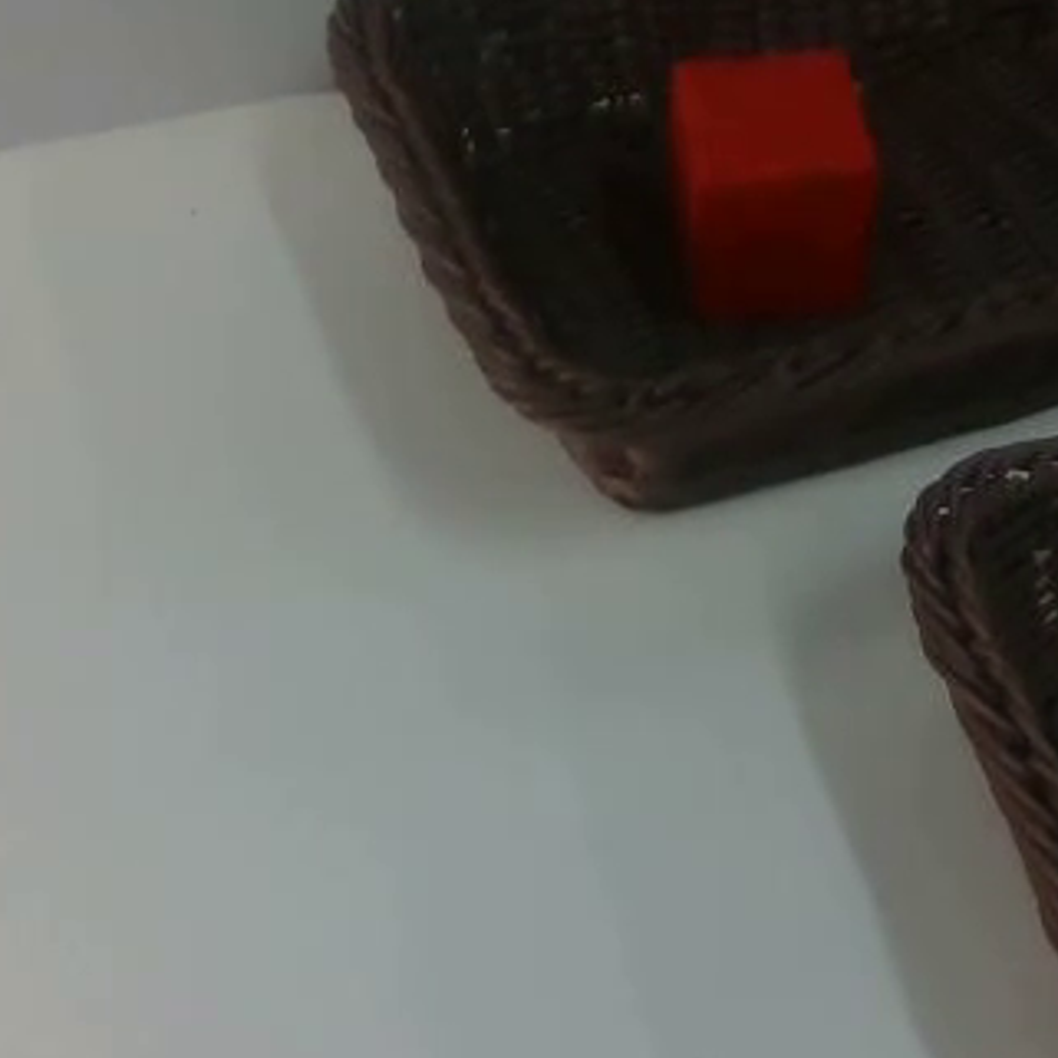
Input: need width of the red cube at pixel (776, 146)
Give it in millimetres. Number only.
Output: 52
